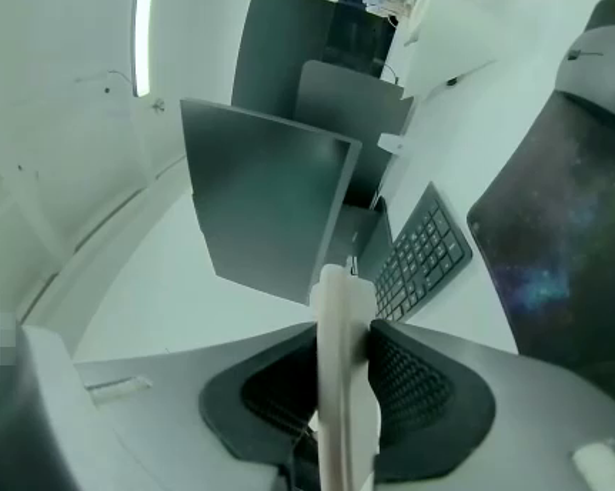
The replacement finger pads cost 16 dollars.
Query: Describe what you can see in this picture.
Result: A gripper with black textured pads is over a white desk with dark screen-like panels, a black keyboard and a dark mat with a space-like pattern, beside a pale wall with a bright strip light.
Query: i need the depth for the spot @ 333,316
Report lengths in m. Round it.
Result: around 0.10 m
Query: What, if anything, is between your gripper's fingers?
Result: A long, pale, off-white object is between the black finger pads.
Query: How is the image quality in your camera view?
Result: The picture is rather soft and blurry, with a greenish tint and wide-angle distortion.
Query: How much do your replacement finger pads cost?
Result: 16 dollars
